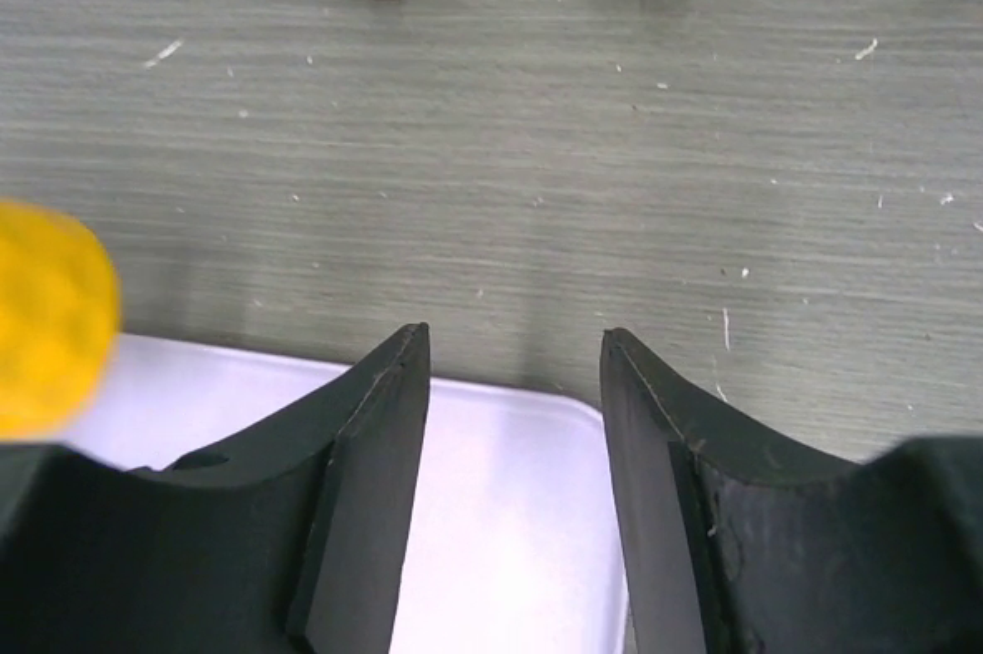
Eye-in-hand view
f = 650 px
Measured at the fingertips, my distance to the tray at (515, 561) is 15.4 cm.
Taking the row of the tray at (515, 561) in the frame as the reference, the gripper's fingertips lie above it.
